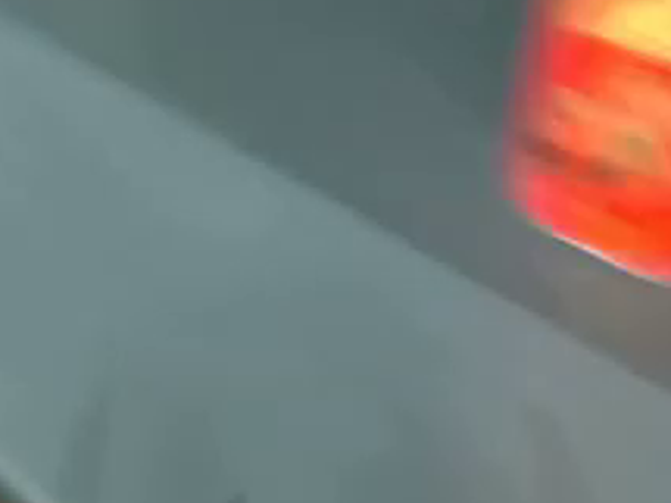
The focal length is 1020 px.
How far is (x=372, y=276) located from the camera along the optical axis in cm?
32.1

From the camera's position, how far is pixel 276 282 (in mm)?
317

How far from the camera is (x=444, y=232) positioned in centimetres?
33.7

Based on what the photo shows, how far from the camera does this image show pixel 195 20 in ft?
1.333

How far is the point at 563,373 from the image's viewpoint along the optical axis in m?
0.302

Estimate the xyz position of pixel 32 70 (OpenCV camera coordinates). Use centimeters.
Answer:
(-11.6, -6.9, 38.0)

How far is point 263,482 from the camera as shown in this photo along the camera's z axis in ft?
0.885

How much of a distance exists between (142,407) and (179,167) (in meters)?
0.099

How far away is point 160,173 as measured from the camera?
0.346 metres

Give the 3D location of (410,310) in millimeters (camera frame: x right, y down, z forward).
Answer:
(22, 18, 314)

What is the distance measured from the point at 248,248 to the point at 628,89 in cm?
12.4

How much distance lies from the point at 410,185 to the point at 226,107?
7.5 cm

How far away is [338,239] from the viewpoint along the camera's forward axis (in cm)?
33.2

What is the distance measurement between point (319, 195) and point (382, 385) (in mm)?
79

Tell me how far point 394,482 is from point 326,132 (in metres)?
0.141

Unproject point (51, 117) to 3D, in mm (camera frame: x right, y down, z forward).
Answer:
(-103, -49, 362)

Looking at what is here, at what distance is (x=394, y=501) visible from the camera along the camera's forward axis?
0.269 m

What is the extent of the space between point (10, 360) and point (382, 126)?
0.516 ft
